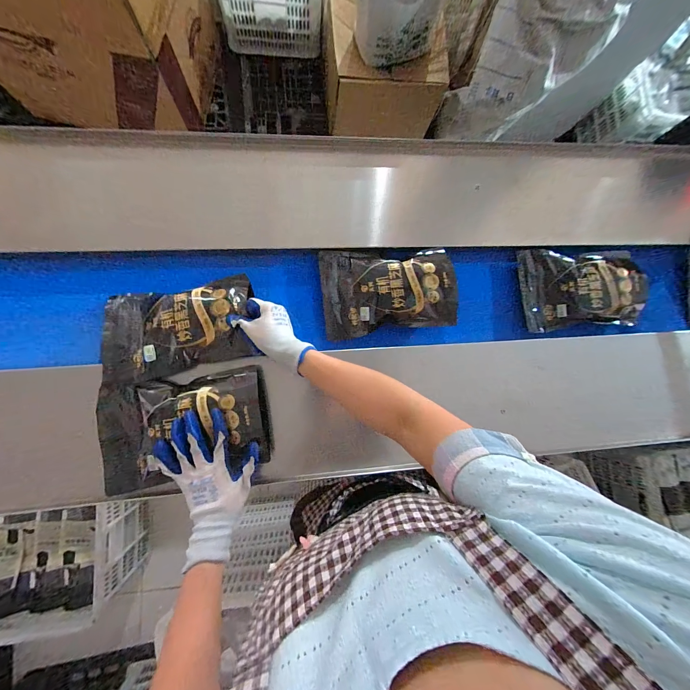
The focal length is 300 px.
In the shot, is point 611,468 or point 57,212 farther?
point 611,468

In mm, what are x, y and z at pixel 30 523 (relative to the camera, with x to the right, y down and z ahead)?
(-1018, 576, 957)

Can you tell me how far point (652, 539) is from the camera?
6.56 inches

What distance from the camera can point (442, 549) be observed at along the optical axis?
0.699 ft

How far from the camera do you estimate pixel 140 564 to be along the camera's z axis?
108.1 centimetres

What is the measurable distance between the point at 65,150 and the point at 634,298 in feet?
3.905

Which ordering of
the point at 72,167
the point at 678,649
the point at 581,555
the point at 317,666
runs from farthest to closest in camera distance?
1. the point at 72,167
2. the point at 317,666
3. the point at 581,555
4. the point at 678,649

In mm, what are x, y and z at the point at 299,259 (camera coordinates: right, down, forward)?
(-95, -179, 623)

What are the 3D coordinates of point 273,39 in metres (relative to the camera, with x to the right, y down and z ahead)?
(-0.294, -1.259, 1.222)

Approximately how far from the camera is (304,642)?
205 mm

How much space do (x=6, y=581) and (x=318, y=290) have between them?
134.2 cm

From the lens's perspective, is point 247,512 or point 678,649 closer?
point 678,649

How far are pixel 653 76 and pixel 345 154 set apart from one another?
156.8cm

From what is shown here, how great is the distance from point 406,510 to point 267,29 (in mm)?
1732

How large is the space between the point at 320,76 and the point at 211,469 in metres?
1.577

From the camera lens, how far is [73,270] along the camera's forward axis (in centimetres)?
74.6

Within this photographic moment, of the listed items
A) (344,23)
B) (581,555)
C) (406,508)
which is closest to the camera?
(581,555)

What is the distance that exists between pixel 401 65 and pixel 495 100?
353 mm

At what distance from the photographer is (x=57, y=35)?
0.882 meters

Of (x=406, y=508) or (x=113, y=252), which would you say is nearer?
(x=406, y=508)

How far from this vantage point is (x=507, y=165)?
71.9 cm

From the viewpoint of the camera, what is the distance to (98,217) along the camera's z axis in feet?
2.249

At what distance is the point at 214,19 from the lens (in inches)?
44.61
